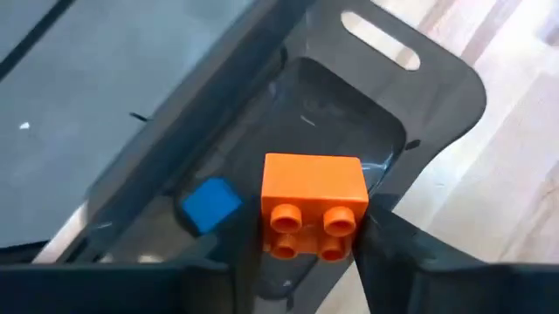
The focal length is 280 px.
To grasp the orange-red block at (315, 197), the gripper must open about 0.031 metres.
The distance between the lens and the blue block at (214, 201) is 0.189 metres.
Along the camera's viewing axis, the orange-red block at (315, 197) is 0.081 metres out.
